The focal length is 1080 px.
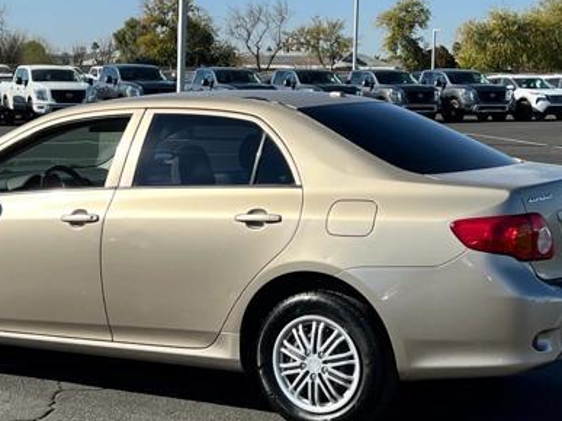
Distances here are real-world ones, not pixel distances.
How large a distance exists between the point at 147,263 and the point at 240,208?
574 mm

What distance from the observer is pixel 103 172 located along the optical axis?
5.71m

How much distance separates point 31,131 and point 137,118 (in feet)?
2.16

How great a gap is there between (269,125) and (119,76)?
30.1 m

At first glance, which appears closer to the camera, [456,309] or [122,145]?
[456,309]

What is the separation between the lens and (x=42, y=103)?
113ft

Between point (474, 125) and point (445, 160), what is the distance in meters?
33.1

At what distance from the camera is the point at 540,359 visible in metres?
4.85

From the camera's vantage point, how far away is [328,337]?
5076 millimetres

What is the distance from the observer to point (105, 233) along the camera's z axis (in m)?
5.48

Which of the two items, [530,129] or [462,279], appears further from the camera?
[530,129]

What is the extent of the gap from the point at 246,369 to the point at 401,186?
1.20 metres

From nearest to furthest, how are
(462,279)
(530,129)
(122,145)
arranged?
(462,279) → (122,145) → (530,129)

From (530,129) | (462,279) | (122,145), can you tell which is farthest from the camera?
(530,129)

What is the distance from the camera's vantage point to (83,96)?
3482 centimetres

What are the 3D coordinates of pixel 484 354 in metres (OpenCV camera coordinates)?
(0.90, 0.64, 4.82)

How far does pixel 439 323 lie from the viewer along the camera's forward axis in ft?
15.8

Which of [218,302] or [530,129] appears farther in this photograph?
[530,129]

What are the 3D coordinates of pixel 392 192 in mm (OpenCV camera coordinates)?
(513, -83, 4975)

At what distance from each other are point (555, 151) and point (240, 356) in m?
21.6

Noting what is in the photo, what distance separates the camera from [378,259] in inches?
193

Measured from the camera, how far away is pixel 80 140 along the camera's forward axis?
5.90 m

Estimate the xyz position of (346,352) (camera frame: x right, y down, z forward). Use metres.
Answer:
(0.30, 0.66, 5.04)
